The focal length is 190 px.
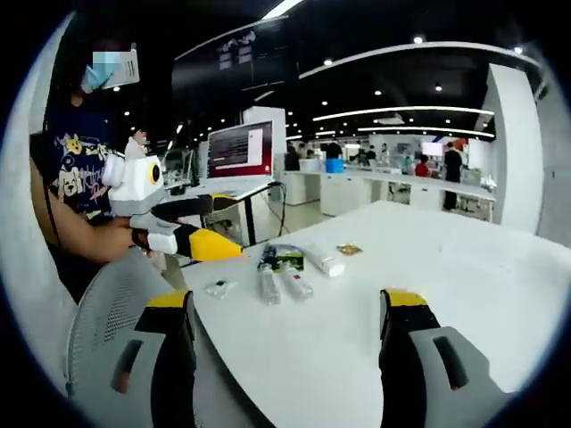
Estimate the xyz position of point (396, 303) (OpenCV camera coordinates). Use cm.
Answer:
(5.6, 4.8, 7.7)

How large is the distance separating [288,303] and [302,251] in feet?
0.678

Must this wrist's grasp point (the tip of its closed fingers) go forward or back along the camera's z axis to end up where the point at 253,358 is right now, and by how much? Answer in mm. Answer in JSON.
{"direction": "forward", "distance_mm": 80}

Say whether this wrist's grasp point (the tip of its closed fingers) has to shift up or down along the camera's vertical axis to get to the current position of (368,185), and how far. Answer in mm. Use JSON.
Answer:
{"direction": "up", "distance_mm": 458}

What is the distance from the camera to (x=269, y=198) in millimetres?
2261

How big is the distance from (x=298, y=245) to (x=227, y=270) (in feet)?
0.742

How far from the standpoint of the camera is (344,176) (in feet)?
9.804

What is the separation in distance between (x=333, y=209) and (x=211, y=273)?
3.067 m

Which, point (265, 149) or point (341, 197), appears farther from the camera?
point (341, 197)

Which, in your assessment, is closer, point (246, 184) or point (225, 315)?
point (225, 315)

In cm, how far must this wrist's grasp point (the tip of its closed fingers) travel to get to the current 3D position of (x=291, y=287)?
27.2

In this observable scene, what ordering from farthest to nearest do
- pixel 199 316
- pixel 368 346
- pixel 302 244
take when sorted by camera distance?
pixel 302 244, pixel 199 316, pixel 368 346

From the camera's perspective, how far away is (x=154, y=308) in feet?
0.228

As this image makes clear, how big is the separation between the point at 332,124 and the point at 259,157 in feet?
15.135

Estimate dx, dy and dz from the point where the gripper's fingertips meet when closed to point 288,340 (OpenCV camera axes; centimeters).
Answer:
(-0.9, 14.6, 11.7)

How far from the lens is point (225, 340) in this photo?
0.779 feet

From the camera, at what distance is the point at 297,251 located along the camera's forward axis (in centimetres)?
52.2

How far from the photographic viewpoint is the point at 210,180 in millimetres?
767

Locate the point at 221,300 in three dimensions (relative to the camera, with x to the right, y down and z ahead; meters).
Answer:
(-0.131, 0.179, 0.330)

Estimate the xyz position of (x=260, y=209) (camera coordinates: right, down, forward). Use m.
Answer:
(-0.319, -0.026, 2.204)

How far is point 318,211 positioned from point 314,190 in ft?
2.435

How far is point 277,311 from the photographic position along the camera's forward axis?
30.9 cm

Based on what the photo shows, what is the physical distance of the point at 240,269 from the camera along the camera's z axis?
0.445 meters

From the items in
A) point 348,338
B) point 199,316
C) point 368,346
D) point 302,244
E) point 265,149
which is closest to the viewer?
point 368,346

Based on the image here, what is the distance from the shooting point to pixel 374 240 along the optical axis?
574 mm

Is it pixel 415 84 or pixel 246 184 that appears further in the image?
pixel 415 84

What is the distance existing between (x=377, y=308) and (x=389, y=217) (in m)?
0.607
